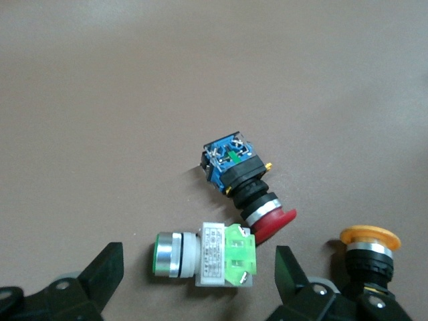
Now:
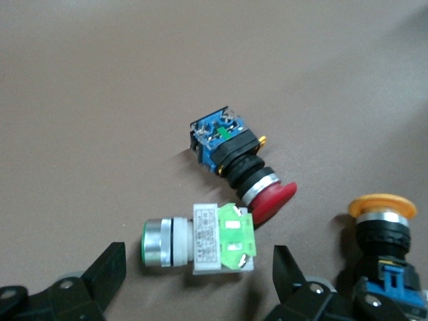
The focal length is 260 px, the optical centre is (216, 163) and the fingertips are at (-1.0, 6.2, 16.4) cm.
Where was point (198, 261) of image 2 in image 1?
[204, 275]
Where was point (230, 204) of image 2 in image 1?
[235, 224]
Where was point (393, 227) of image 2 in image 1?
[379, 258]
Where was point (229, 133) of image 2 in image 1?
[238, 157]
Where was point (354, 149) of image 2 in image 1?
[349, 179]
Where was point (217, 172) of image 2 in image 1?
[224, 192]
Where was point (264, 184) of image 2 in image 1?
[267, 208]
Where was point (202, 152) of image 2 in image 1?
[212, 172]
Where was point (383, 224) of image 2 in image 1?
[370, 254]
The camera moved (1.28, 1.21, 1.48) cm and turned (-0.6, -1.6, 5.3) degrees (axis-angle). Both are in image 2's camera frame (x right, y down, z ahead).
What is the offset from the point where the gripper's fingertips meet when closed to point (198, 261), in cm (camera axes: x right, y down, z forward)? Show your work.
In image 1: (204, 275)
Lens distortion: small
With the camera's turn undone = (204, 275) rotated by (0.6, 1.6, -5.3) degrees = (222, 272)
Shift in x = 222 - 198 = 24 px
Pixels from centre = 222 - 216 = 6 px
Depth = (focal length · move right - pixels from centre · move ahead) / shift = (260 · 1.28 - 6 · 1.48) / 24 = (332.8 - 8.88) / 24 = 323.92 / 24 = 13.5 cm
Right of the camera = (x - centre x) · depth / focal length = (198 - 216) · 13.5 / 260 = -0.9 cm
Down from the camera = (y - centre y) · depth / focal length = (261 - 163) · 13.5 / 260 = 5.1 cm
Offset = (right, down, depth) - fingertips = (-0.9, 5.1, 13.5) - (-1.0, 6.2, 16.4) = (0.1, -1.1, -2.9) cm
Is that point where the fingertips would close? maybe
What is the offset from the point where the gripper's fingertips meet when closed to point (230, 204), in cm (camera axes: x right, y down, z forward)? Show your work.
In image 1: (235, 224)
Lens distortion: small
With the camera's turn undone = (235, 224) rotated by (0.6, 1.6, -5.3) degrees = (248, 219)
Shift in x = 248 - 230 = 18 px
Pixels from centre = 248 - 216 = 32 px
Depth = (focal length · move right - pixels from centre · move ahead) / shift = (260 · 1.28 - 32 · 1.48) / 18 = (332.8 - 47.36) / 18 = 285.44 / 18 = 15.9 cm
Right of the camera = (x - centre x) · depth / focal length = (230 - 216) · 15.9 / 260 = 0.9 cm
Down from the camera = (y - centre y) · depth / focal length = (204 - 163) · 15.9 / 260 = 2.5 cm
Offset = (right, down, depth) - fingertips = (0.9, 2.5, 15.9) - (-1.0, 6.2, 16.4) = (1.9, -3.7, -0.5) cm
Is that point where the fingertips would close? no
